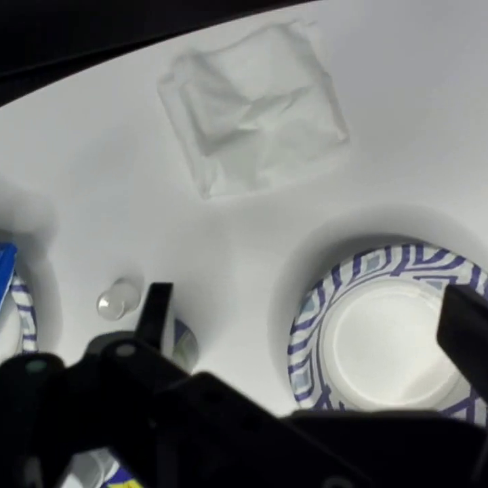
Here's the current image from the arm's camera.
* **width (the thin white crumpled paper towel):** 11.6 cm
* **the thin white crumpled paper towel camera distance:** 35.5 cm
